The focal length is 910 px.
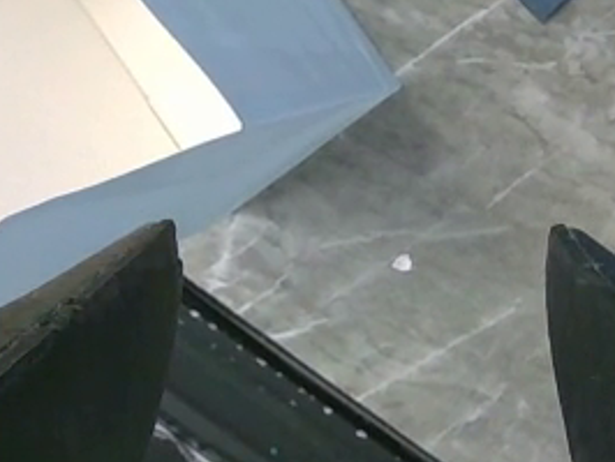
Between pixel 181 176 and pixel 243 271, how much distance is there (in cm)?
26.6

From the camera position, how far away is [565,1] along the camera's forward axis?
40.3cm

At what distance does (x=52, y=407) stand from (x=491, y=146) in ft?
1.141

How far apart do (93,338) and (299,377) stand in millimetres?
364

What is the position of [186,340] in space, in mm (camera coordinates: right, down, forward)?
(-61, 55, 482)

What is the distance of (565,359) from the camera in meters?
0.135

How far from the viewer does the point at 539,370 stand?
1.454 feet

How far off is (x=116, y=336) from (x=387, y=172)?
1.069ft

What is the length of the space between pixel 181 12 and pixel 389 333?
11.54 inches

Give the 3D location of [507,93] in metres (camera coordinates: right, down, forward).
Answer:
(0.094, -0.065, 0.420)

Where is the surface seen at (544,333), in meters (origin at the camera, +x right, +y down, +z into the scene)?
(0.115, 0.049, 0.439)

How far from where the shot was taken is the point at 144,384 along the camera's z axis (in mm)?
138

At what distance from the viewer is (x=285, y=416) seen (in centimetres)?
47.7

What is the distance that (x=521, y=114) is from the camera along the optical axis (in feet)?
1.378

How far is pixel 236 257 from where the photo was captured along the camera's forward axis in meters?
0.469

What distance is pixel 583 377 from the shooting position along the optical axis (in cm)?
12.1

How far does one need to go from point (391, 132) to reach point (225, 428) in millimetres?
176

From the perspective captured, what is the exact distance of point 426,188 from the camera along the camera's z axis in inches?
17.25
